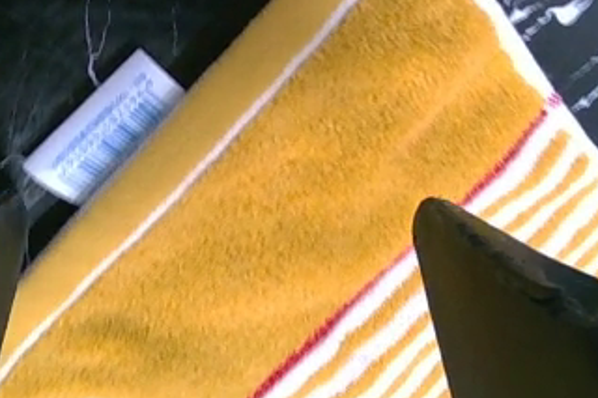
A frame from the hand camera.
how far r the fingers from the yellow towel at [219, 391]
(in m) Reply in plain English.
The distance from the fingertips to the yellow towel is 0.081 m.
